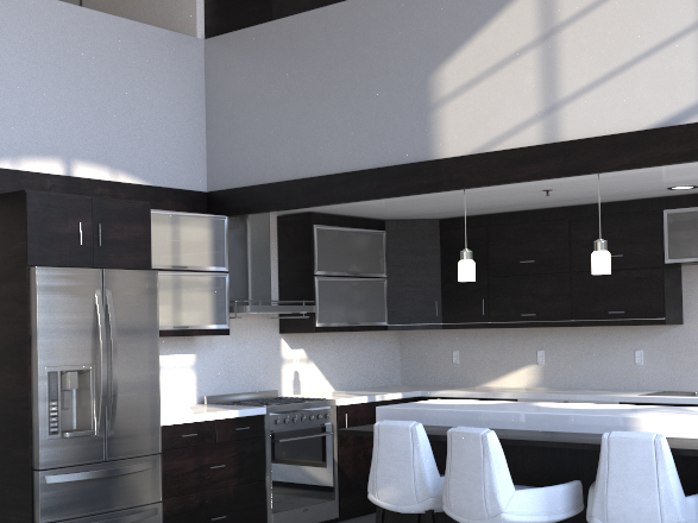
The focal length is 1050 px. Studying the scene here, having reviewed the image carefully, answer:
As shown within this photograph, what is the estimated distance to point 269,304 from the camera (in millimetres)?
7597

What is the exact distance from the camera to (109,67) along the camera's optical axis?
6955 mm

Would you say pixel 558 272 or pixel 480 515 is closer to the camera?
pixel 480 515

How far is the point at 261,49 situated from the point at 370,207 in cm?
140

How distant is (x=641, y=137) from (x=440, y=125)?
1.28 metres

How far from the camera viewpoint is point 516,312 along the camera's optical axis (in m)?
8.23

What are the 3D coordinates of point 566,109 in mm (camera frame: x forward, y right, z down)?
(5822, 1190, -827)

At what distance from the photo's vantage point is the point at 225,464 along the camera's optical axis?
21.8 feet

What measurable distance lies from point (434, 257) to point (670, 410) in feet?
12.2

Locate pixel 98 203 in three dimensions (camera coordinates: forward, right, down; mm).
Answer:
(6046, -1438, -329)

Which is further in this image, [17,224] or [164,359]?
[164,359]

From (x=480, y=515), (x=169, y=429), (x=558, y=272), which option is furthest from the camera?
(x=558, y=272)

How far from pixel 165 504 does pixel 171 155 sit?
2.45m

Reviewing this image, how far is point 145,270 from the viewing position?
631 cm

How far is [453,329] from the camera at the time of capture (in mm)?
8976

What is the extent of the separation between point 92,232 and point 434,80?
2211 mm

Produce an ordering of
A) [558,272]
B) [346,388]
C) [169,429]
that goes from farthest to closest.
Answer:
[346,388], [558,272], [169,429]

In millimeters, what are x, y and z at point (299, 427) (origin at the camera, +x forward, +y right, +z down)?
(7218, -344, 1143)

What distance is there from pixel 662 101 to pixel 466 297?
3.30 metres

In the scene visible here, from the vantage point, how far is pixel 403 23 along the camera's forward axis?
21.4 ft

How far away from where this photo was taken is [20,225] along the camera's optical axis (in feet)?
18.7

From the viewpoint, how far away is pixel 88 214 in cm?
599
